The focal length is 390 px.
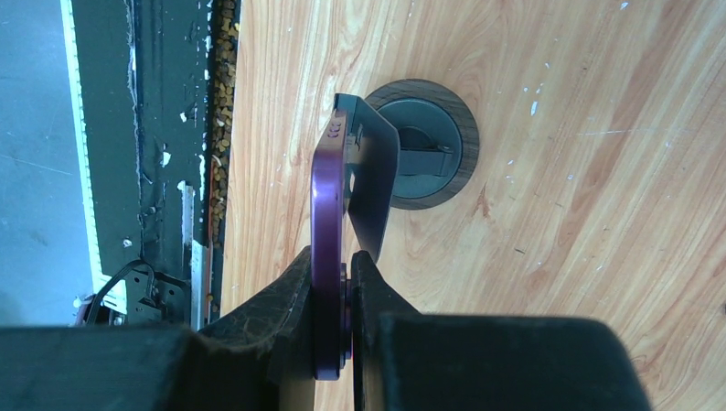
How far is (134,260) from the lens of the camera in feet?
1.198

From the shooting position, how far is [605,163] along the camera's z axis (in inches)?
10.27

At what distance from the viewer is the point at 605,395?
30 mm

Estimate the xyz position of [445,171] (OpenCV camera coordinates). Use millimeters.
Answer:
(54, -22, 261)

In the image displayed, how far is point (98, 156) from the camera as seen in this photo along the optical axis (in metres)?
0.348

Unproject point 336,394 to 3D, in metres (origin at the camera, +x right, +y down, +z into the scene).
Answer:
(-0.028, 0.194, 0.400)

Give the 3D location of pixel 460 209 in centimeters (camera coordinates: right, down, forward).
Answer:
(7.2, 0.3, 29.5)

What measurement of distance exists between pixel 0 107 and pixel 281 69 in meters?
0.285

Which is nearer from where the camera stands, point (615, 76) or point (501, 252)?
point (615, 76)

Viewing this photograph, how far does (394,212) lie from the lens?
308mm

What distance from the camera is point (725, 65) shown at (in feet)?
0.748

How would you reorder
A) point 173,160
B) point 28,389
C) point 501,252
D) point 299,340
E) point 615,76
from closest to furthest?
point 28,389 → point 299,340 → point 615,76 → point 501,252 → point 173,160

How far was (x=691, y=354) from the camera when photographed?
0.298m

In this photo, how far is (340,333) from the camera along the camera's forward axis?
0.103 meters

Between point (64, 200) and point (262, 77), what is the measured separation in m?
0.258

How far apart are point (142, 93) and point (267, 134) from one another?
11.3 cm

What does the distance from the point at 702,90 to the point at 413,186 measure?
7.01 inches

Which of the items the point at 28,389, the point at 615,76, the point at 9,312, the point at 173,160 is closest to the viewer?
the point at 28,389

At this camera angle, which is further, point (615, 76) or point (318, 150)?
point (615, 76)

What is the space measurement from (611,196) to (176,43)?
0.332m

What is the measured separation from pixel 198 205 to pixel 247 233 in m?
0.051

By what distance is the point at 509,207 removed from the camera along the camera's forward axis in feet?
0.938

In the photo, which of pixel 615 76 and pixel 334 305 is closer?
pixel 334 305
